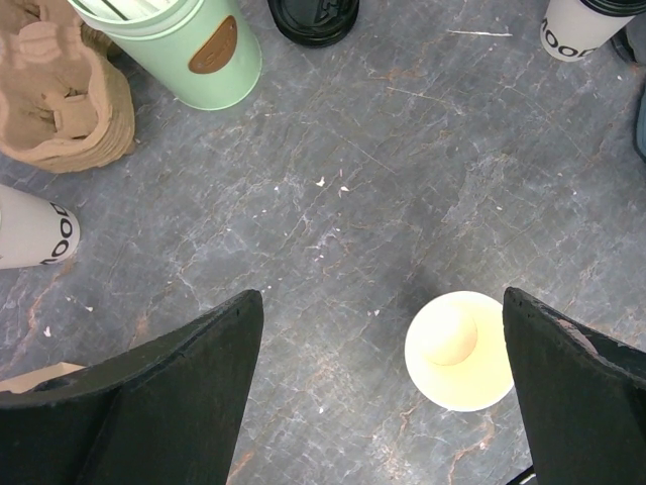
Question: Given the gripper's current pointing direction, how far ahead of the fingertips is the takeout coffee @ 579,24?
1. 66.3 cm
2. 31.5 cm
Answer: 2. 31.5 cm

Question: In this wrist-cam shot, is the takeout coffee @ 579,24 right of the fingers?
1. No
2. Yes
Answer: 2. Yes

